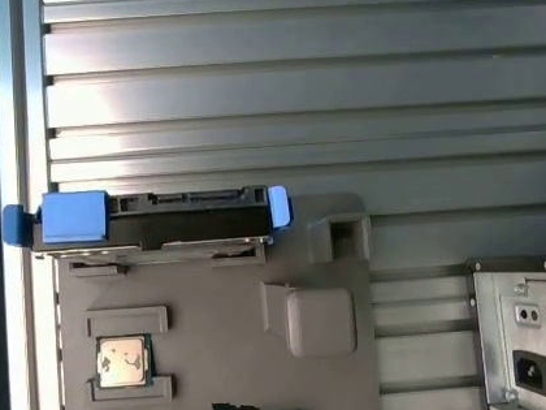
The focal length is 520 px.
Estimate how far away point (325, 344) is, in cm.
22.1
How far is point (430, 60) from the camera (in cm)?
38.1
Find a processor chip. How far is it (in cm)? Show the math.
Location: (121, 355)
Endpoints: (96, 363), (148, 360)
Apparent size = sqrt((148 - 96)^2 + (363 - 360)^2) = 52 px
Physical size ≈ 3.5 cm
Depth = focal length * physical size / apparent size = 520 * 3.5 / 52 = 35.0 cm
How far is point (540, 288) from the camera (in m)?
0.313
